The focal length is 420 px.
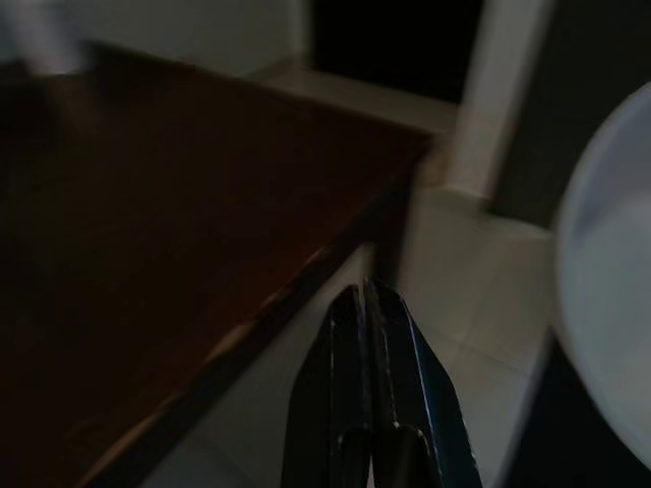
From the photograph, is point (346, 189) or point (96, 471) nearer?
point (96, 471)

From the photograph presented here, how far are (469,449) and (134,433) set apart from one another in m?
0.212

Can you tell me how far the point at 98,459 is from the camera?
21.4 cm

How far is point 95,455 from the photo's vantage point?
21.5 cm

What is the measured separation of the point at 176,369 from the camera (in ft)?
0.825

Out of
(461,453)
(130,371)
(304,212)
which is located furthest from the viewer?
(304,212)

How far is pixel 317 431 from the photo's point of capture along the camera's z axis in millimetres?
68

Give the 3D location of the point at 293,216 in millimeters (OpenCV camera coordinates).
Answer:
(-31, -25, 362)

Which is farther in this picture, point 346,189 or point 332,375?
point 346,189

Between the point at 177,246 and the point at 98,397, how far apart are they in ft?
0.415

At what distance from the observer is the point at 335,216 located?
363mm

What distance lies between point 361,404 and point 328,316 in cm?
2.5

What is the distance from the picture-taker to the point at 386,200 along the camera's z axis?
0.412 m

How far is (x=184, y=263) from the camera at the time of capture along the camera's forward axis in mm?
319

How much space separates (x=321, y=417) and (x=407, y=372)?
17mm

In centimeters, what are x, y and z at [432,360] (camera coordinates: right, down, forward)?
(2.0, 2.2, 8.0)

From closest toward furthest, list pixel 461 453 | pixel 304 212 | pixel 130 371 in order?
1. pixel 461 453
2. pixel 130 371
3. pixel 304 212

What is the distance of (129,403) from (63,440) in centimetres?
3.4

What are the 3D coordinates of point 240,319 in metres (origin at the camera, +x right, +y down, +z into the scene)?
(-0.059, 0.050, 0.279)

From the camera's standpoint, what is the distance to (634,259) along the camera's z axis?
0.174m

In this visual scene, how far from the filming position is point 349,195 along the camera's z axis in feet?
1.261

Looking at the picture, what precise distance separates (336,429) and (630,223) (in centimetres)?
17.1
